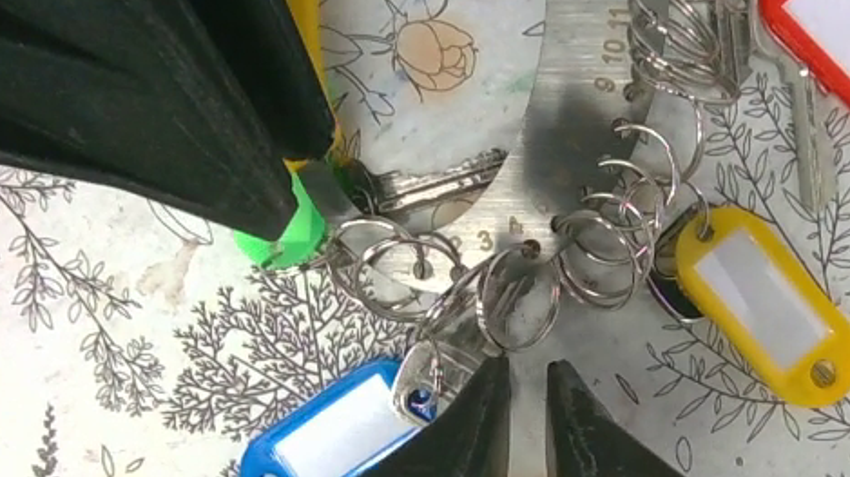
Prompt: If the arms must not cross, with one working from the image's left and the other from its right, which object goes to the left arm, the blue-tagged key at (348,427) or the red tag at (823,8)?
A) the blue-tagged key
B) the red tag
Response: A

Prompt: If the yellow key at (738,272) were pulled directly toward the blue-tagged key at (348,427), would it move to the right or left in the image?
A) left
B) right
Response: A

Prompt: Suppose you stand behind the camera facing the same way. Which shoulder, right or left, is the red tag at (823,8) farther from?
A) right
B) left
Response: B

